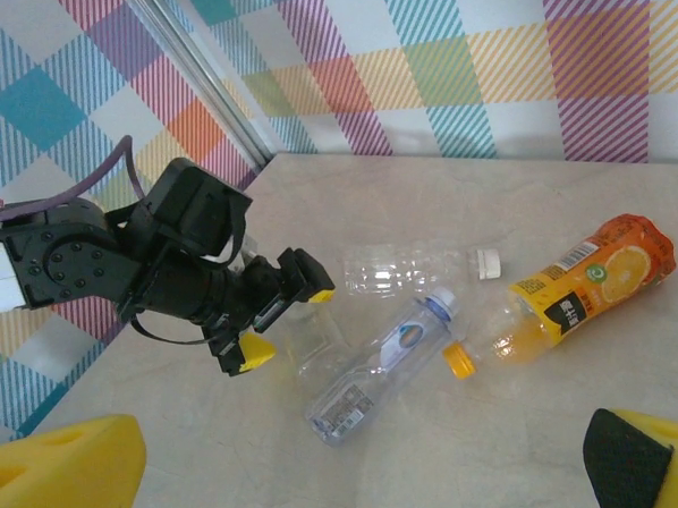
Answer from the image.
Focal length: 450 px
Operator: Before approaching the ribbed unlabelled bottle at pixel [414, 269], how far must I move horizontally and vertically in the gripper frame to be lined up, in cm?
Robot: Right by 5.5 centimeters; down by 13.0 centimeters.
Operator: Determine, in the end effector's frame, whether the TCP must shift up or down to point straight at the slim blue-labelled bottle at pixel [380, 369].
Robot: Down.
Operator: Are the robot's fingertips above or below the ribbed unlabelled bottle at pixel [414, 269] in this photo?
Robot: Below.
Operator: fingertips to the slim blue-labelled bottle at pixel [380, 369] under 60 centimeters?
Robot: Yes.
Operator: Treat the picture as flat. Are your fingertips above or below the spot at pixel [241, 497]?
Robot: Above.
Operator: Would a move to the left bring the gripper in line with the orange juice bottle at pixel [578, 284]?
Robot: No.
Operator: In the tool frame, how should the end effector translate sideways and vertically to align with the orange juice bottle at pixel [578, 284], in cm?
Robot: Right by 17.6 centimeters; down by 9.7 centimeters.
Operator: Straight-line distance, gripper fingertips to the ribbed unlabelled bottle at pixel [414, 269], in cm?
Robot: 37.0 centimeters.
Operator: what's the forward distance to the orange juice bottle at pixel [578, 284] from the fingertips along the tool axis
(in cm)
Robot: 24.9 centimeters.
